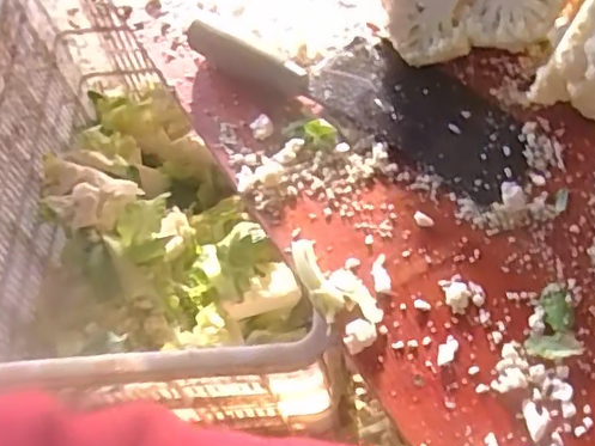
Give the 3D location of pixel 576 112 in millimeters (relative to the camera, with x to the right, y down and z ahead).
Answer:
(189, -75, 453)

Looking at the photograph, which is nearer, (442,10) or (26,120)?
(442,10)

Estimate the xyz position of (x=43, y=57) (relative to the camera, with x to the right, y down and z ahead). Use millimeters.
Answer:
(-299, -195, 844)

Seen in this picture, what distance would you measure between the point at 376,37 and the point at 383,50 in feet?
0.056

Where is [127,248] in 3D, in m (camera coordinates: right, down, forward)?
(-0.180, 0.027, 0.738)

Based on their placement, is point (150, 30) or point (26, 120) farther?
point (26, 120)

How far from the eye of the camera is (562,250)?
1.341ft

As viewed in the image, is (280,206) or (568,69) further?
(280,206)

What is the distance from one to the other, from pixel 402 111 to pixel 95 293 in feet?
1.367

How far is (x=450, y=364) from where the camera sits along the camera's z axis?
379 millimetres

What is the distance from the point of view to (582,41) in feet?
1.249

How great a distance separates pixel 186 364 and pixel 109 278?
10.16 inches

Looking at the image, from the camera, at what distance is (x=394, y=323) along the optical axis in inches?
15.63

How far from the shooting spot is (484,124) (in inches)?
18.29

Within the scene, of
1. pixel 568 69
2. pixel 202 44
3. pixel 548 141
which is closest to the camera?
pixel 568 69

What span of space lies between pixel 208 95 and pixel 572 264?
28.7 cm

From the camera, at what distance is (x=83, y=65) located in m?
0.926

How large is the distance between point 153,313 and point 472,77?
416 mm

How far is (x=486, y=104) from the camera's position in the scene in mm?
476

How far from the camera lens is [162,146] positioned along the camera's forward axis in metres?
0.872

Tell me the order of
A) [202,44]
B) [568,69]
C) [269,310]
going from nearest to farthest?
[568,69]
[202,44]
[269,310]

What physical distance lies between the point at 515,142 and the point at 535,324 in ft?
0.437

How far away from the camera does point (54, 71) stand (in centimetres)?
86.8
